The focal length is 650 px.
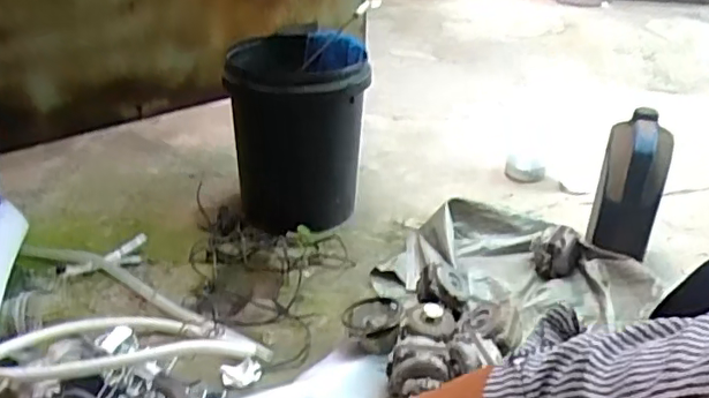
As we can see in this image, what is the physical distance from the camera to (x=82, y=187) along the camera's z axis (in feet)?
4.821

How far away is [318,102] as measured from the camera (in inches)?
48.62

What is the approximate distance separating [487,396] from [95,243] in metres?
1.103

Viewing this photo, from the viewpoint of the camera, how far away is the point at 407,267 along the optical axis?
116.1 cm

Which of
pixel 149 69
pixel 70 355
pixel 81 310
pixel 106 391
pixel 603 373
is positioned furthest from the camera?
pixel 149 69

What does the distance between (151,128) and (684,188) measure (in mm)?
1274

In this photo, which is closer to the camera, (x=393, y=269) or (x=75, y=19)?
(x=393, y=269)

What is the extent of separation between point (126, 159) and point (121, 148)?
0.036 metres

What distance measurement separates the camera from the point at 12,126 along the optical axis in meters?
1.365

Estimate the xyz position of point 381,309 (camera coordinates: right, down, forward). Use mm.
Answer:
(41, 173, 1008)

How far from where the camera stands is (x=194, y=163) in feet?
5.135

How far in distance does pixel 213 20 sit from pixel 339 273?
2.263ft

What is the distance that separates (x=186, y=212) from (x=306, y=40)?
45.7 cm

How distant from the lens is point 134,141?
62.55 inches

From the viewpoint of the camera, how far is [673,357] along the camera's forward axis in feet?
0.889

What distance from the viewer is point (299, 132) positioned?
1326 millimetres

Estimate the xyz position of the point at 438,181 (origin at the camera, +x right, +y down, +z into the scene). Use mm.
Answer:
(200, -41, 1542)

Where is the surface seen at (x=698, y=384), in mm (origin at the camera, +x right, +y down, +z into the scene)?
(131, 71, 249)

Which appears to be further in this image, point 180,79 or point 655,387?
point 180,79

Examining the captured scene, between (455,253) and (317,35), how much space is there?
0.564 metres

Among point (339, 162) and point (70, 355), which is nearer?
point (70, 355)

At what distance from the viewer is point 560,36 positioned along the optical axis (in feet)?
8.385

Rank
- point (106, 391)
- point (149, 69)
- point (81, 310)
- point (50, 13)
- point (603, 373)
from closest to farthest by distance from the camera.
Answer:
1. point (603, 373)
2. point (106, 391)
3. point (81, 310)
4. point (50, 13)
5. point (149, 69)
